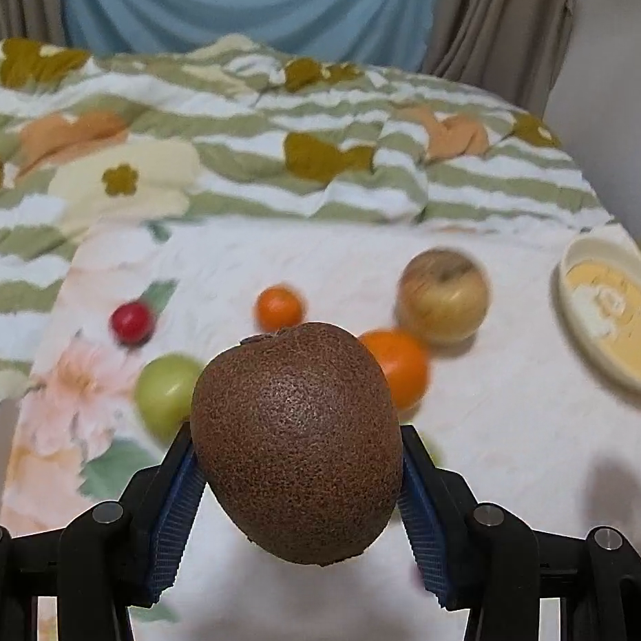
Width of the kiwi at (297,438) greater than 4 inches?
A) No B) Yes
A
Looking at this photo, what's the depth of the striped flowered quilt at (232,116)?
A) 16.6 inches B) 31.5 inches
B
